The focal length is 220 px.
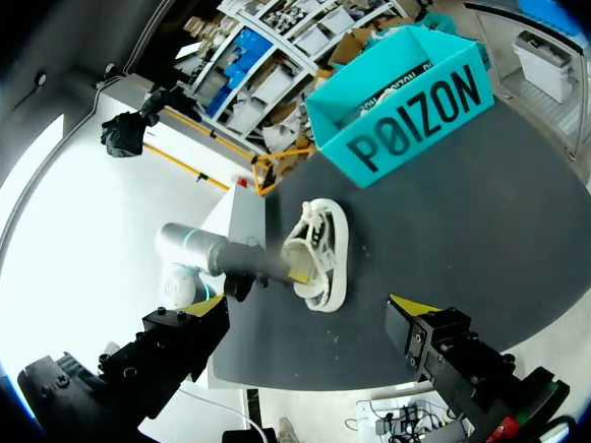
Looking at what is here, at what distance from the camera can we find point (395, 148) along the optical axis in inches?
15.02

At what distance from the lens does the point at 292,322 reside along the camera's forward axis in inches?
18.78

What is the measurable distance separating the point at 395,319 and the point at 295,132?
2696mm

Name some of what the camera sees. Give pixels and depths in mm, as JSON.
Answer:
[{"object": "shoebox", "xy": [410, 107], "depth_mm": 304}, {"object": "shoe", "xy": [321, 253], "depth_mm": 399}]

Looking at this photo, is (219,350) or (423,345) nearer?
(423,345)

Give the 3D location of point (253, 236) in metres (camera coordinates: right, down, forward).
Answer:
(-0.136, 0.048, 0.693)

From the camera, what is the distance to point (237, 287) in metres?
0.395

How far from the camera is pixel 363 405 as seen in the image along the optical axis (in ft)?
2.385

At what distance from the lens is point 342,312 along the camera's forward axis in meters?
0.389

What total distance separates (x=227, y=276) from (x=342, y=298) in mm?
233

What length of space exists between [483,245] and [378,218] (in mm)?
219

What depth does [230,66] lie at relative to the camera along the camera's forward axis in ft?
5.658

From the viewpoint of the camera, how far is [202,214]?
6.763ft

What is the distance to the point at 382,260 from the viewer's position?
1.213 ft

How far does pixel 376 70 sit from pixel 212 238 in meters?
0.615

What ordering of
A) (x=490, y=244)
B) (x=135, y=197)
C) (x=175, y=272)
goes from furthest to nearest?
1. (x=135, y=197)
2. (x=175, y=272)
3. (x=490, y=244)

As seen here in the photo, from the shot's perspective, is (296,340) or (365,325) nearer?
(365,325)

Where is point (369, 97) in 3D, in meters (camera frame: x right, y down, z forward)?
(0.213, -0.370, 0.531)
